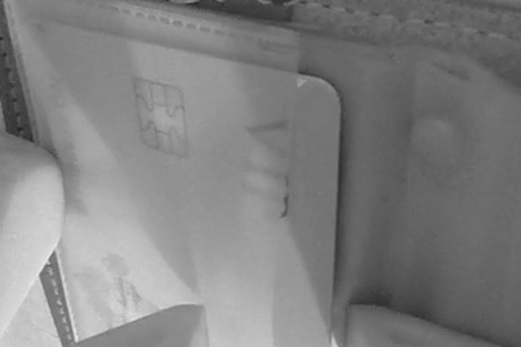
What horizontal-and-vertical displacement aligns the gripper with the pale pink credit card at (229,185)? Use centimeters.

left: 0.7 centimeters; up: 2.3 centimeters

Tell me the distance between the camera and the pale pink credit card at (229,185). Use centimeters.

8.9 centimeters

